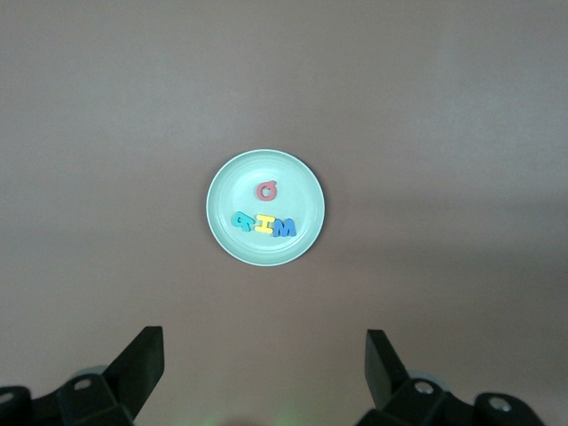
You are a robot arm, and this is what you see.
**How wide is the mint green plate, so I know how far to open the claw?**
7.8 inches or so.

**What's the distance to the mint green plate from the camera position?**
23.4 inches, roughly.

